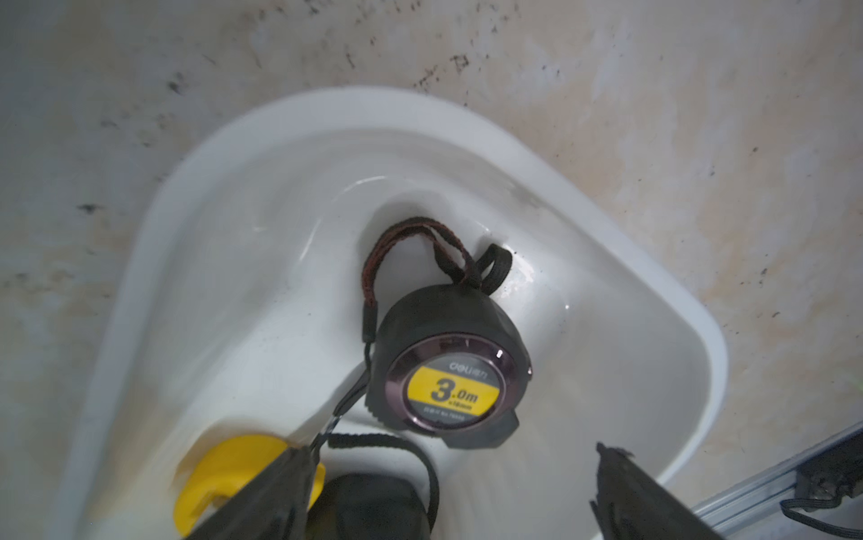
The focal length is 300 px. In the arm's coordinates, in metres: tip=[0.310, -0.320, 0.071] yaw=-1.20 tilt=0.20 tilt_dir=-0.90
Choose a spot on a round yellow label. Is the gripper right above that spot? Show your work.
Round yellow label: at (447, 374)
Where the gripper would land: (433, 415)
Offset right in the image: about 0.006 m
Offset up in the image: about 0.017 m
Image right, in the arm's axes = (cos(yaw), sin(yaw)) = (cos(-1.20), sin(-1.20)) = (0.362, -0.932)
Image up, in the arm's axes = (-sin(yaw), cos(yaw)) = (0.932, 0.362)
Move = offset right * image right + offset up * image up = 0.006 * (0.362, -0.932) + 0.017 * (0.932, 0.362) = (0.018, 0.001) m
New position = tip + move = (0.310, -0.320) + (0.018, 0.001) = (0.328, -0.319) m
Distance to move = sqrt(0.018^2 + 0.001^2) = 0.018 m
Lined up (within 0.02 m)? 0.018 < 0.02, so yes
